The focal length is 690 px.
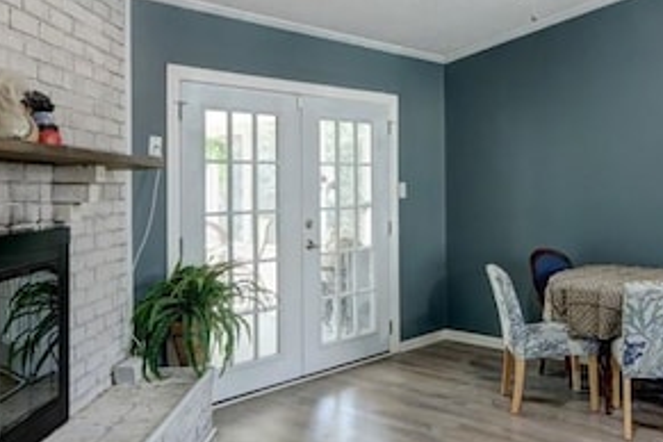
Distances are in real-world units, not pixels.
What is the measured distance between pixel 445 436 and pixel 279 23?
283 centimetres

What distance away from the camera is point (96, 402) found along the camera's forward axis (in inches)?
139

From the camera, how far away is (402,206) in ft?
18.5

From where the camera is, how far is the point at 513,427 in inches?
148

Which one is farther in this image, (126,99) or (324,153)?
(324,153)

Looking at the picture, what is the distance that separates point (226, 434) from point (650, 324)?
234 centimetres

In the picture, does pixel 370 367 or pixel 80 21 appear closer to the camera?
pixel 80 21

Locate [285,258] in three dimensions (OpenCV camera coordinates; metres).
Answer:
(-0.27, 0.24, 4.82)

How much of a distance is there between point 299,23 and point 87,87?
1.66 meters

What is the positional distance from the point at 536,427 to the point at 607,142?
7.13 feet

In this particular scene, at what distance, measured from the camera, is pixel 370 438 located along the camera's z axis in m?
3.77

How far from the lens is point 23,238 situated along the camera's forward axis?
2.85 metres

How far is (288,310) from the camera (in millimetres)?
4863

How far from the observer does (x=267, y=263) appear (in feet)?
15.6

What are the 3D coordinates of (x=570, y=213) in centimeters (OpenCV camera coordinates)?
(182, -6, 503)

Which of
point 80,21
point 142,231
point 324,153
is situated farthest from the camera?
point 324,153

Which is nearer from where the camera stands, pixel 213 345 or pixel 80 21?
pixel 80 21

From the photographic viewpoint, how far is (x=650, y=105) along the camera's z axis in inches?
176

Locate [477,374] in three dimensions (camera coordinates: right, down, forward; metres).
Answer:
(1.04, 1.08, 4.84)

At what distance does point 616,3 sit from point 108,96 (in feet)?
11.0

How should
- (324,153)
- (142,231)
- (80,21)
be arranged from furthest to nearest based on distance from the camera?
1. (324,153)
2. (142,231)
3. (80,21)

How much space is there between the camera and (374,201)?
5437mm

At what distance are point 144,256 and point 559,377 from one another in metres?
2.78
